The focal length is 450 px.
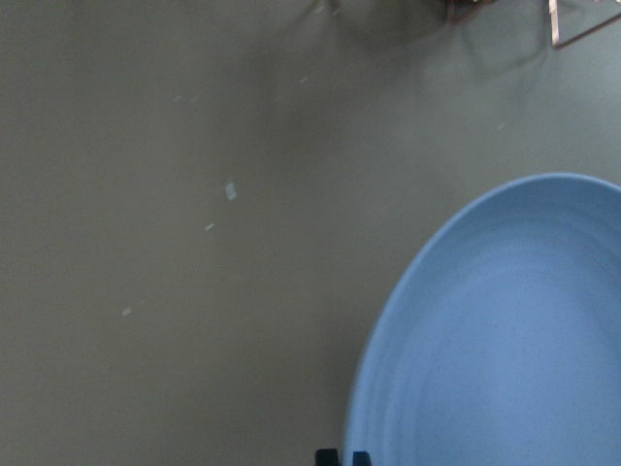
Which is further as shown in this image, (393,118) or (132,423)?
(393,118)

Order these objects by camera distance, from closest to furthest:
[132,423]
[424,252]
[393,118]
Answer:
[424,252], [132,423], [393,118]

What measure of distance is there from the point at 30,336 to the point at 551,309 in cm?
23.5

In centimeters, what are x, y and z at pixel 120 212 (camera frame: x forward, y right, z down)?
(20.7, -8.7, -1.1)

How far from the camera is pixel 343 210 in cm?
24.9

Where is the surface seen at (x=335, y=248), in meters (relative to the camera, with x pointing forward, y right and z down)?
(0.245, 0.013, 0.007)

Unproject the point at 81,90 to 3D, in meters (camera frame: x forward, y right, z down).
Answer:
(0.204, -0.104, -0.066)

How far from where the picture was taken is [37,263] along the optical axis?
0.194 m

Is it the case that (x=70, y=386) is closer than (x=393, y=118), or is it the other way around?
(x=70, y=386)

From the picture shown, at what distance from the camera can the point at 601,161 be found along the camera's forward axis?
0.327m

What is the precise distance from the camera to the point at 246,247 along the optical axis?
228 millimetres

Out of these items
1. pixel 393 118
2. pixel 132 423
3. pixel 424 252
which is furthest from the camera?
pixel 393 118

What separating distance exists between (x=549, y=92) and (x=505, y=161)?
0.218 feet

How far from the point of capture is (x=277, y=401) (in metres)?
0.227

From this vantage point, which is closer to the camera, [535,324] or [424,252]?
[424,252]

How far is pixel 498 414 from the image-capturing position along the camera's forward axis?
201 millimetres

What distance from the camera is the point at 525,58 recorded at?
30.5 cm

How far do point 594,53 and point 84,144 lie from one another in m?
0.348

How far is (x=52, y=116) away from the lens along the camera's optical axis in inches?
7.85

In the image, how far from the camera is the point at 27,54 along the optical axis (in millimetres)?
197

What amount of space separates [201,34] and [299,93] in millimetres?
57

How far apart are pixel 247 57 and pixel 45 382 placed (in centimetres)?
17.9

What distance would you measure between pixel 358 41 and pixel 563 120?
6.40 inches
